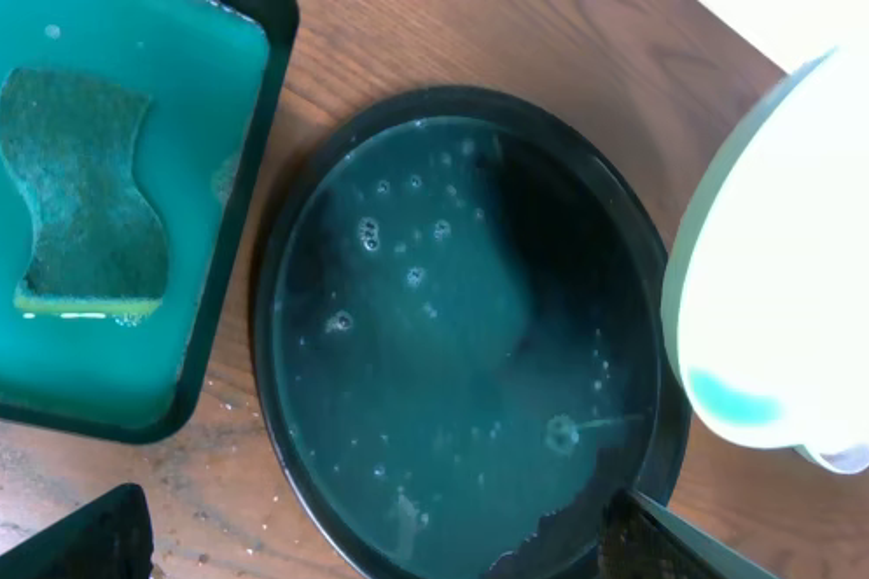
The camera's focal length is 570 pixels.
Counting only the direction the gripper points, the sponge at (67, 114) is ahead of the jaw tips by 21.8 cm.
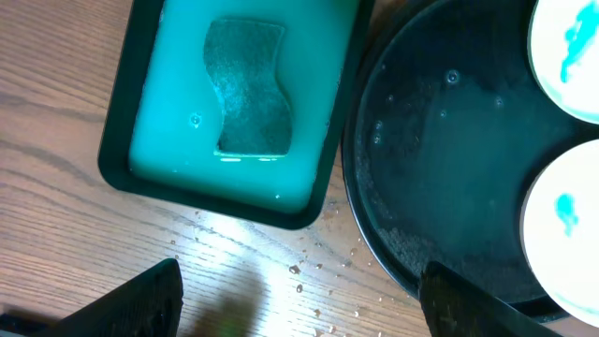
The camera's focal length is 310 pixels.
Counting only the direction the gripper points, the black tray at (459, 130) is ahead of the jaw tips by 22.1 cm.
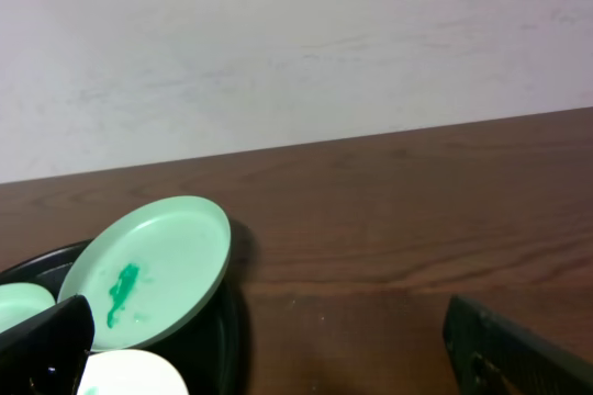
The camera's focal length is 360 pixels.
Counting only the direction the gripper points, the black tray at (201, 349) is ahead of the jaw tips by 13.5 cm.
